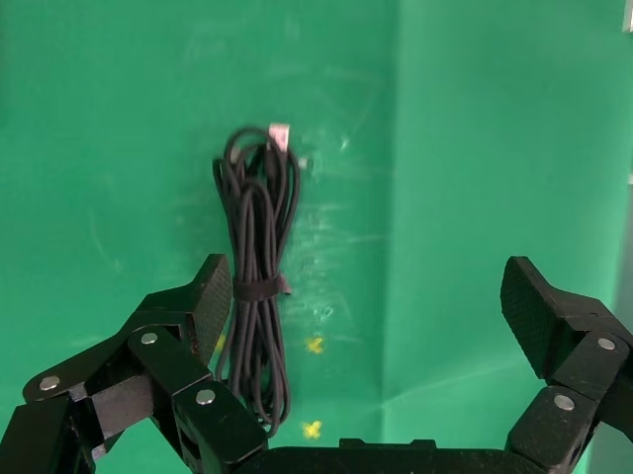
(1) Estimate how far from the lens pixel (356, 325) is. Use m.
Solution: I'd estimate 0.284 m.
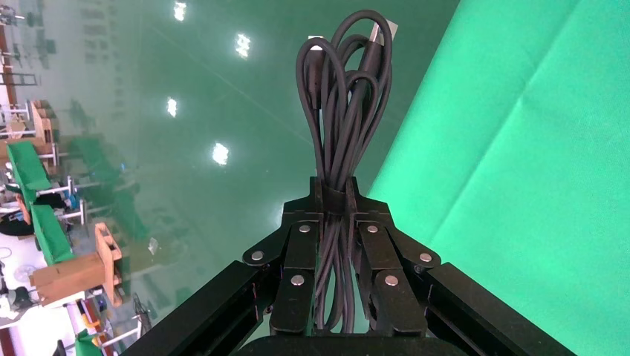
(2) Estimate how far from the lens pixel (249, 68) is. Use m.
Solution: I'd estimate 0.647 m.
